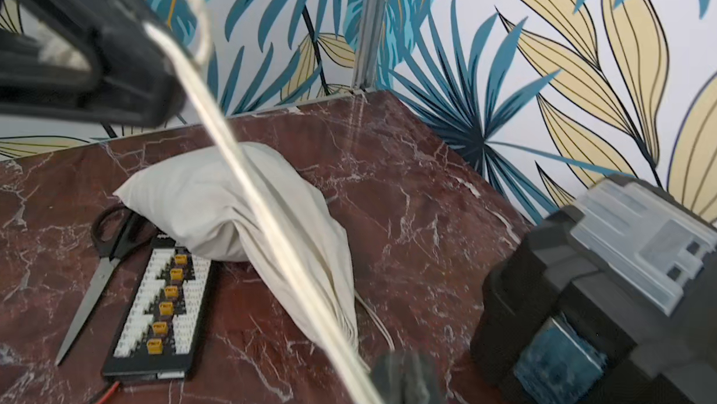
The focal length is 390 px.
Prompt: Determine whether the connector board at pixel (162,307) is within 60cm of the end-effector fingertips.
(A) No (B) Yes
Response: B

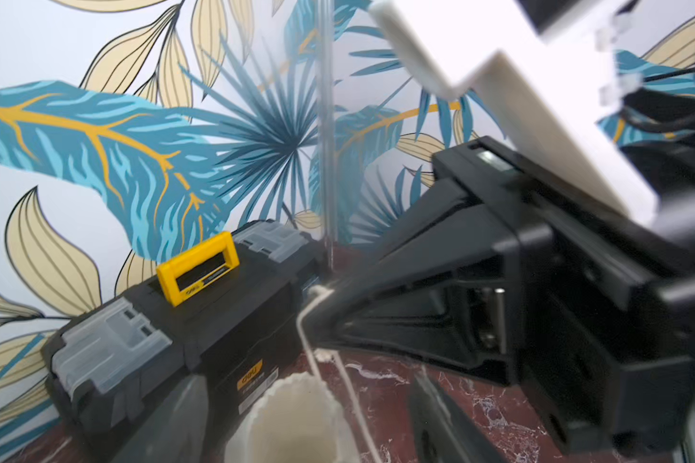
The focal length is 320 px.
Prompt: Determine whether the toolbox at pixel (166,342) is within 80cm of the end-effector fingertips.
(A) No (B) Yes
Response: B

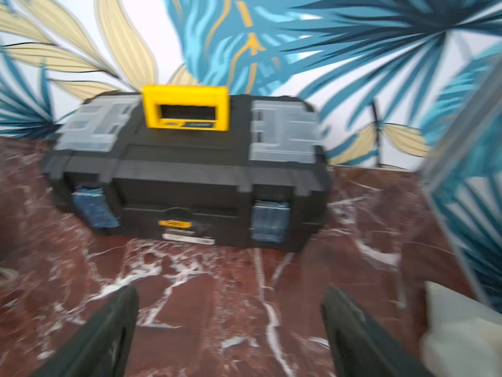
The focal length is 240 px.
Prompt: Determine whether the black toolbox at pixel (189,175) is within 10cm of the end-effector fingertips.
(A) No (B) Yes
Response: A

